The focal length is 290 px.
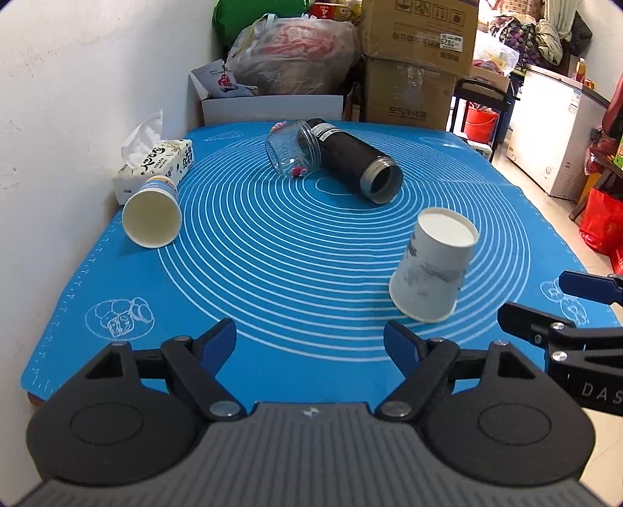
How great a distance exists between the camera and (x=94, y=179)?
312 mm

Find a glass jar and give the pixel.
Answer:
[291,154]

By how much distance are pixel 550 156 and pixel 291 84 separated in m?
1.86

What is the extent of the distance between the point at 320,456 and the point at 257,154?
19.83 inches

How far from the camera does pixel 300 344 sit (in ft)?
0.71

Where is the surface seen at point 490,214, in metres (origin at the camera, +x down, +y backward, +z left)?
(-0.061, -0.366, -0.261)

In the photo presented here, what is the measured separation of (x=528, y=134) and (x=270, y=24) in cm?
208.9

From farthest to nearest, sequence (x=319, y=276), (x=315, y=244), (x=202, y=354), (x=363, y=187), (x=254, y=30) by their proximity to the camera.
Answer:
(x=254, y=30), (x=363, y=187), (x=315, y=244), (x=319, y=276), (x=202, y=354)

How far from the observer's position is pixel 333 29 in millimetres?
609

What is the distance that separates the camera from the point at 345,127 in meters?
0.62

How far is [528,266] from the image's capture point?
0.927ft

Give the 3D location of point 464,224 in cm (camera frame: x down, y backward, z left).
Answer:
(-2.5, -20.6, -12.0)

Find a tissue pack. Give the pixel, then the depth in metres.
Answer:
(155, 163), 0.346 metres

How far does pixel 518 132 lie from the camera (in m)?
1.75

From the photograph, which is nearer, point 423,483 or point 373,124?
point 423,483

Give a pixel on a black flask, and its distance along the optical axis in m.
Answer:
(358,162), 0.344 m

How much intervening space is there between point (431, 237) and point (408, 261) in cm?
3.5

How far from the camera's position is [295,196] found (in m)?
0.38

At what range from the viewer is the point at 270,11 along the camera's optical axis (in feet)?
1.94

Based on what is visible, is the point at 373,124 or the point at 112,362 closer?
the point at 112,362
